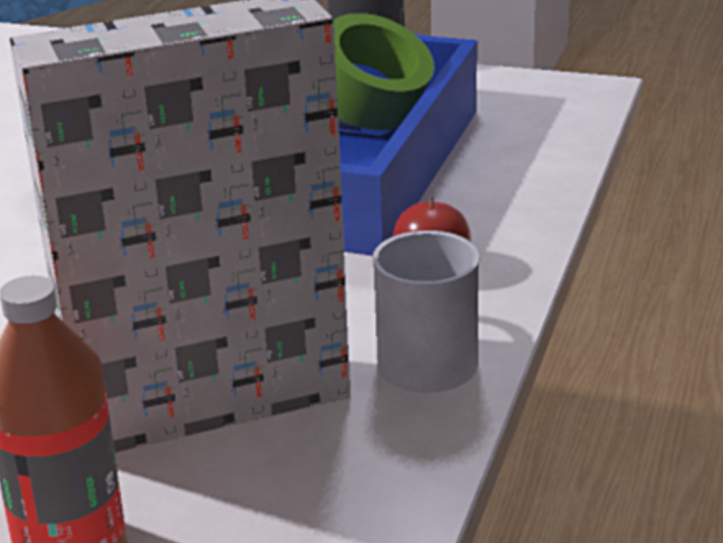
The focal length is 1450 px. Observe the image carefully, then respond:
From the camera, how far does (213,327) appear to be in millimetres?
948

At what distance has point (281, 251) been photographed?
93.8 centimetres

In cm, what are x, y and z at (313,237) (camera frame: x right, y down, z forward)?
(-3.1, -2.2, 94.2)

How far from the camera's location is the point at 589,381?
8.478 feet

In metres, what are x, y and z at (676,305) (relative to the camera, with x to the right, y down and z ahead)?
(0.604, 0.066, 2.791)

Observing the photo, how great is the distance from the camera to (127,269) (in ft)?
2.972

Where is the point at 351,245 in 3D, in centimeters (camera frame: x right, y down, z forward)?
(-0.8, -2.2, 118.7)

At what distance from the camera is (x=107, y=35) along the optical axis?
86.1 cm

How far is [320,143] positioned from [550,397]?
1700mm

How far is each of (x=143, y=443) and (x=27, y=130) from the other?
0.762 ft

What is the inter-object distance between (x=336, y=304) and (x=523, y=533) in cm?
134.8

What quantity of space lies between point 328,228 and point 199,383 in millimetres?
136

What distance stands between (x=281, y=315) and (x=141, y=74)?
20.0 centimetres

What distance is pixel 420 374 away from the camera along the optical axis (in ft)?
3.315

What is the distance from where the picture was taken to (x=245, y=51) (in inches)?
34.00

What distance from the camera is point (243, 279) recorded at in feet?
3.079

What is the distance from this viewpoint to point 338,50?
4.206ft
